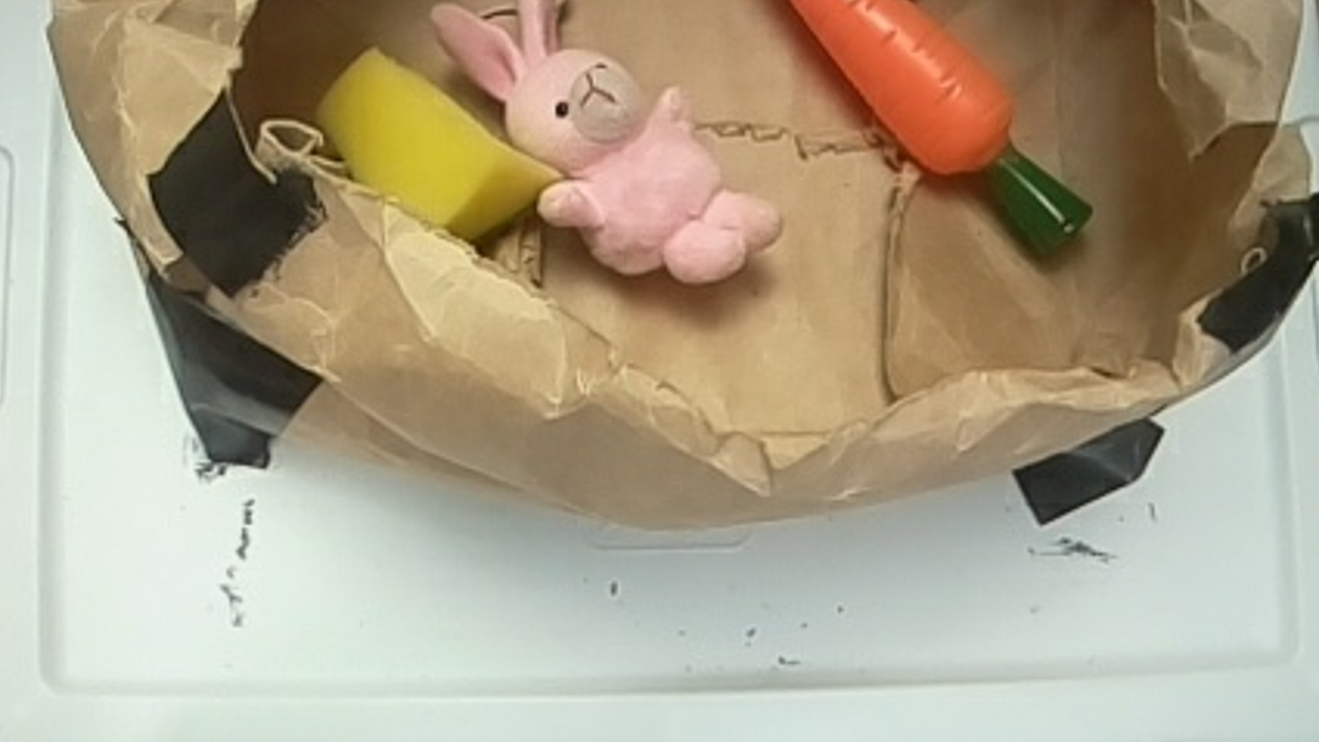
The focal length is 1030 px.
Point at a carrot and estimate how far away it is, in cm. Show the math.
Position in the image: (938, 100)
Opposite edges: (872, 111), (949, 34)
Span in pixels = √((949 - 872)² + (111 - 34)²) = 109 px
Physical span ≈ 2.8 cm
Depth = focal length · physical span / span in pixels = 1030 · 2.8 / 109 = 26.5 cm
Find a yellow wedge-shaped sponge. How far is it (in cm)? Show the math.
Position in the image: (414, 147)
Opposite edges: (331, 87), (510, 215)
Span in pixels = √((510 - 331)² + (215 - 87)²) = 220 px
Physical span ≈ 6.0 cm
Depth = focal length · physical span / span in pixels = 1030 · 6.0 / 220 = 28.1 cm
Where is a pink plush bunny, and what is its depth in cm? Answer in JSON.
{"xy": [640, 190], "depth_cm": 26.8}
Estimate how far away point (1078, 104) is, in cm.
29.3
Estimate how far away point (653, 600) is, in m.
0.29
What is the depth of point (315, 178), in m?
0.18
